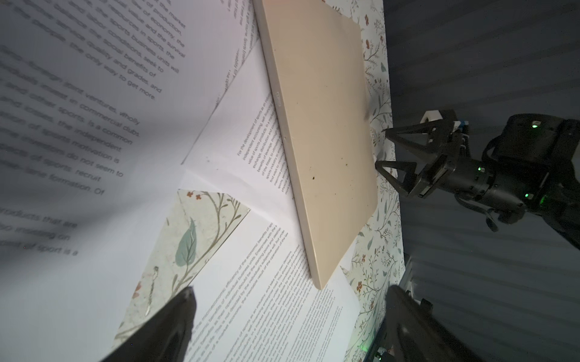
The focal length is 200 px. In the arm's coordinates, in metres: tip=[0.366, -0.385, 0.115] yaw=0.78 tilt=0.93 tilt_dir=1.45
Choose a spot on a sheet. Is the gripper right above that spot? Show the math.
Sheet: at (264, 317)
Where the gripper would land: (201, 256)
Offset right in the image: about 0.067 m
Offset up in the image: about -0.070 m
Image right, in the arm's axes = (cos(yaw), sin(yaw)) = (cos(0.78), sin(0.78)) = (0.711, 0.703)
Image up, in the arm's axes = (-sin(yaw), cos(yaw)) = (-0.703, 0.711)
Move = offset right * image right + offset up * image up = 0.067 * (0.711, 0.703) + (-0.070) * (-0.703, 0.711) = (0.097, -0.003) m
New position = tip + move = (0.366, -0.385) + (0.097, -0.003) = (0.463, -0.388) m
Distance to move = sqrt(0.097^2 + (-0.003)^2) = 0.097 m
Lined up (within 0.02 m)? 0.097 >= 0.02, so no
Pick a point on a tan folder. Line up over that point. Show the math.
Tan folder: at (311, 39)
Where the gripper would land: (201, 256)
Offset right in the image: about 0.119 m
Offset up in the image: about 0.218 m
Image right, in the arm's axes = (cos(yaw), sin(yaw)) = (cos(0.78), sin(0.78)) = (0.711, 0.703)
Image up, in the arm's axes = (-sin(yaw), cos(yaw)) = (-0.703, 0.711)
Move = offset right * image right + offset up * image up = 0.119 * (0.711, 0.703) + 0.218 * (-0.703, 0.711) = (-0.069, 0.239) m
New position = tip + move = (0.366, -0.385) + (-0.069, 0.239) = (0.297, -0.146) m
Distance to move = sqrt((-0.069)^2 + 0.239^2) = 0.249 m
Lined up already (within 0.02 m)? 0.249 >= 0.02, so no
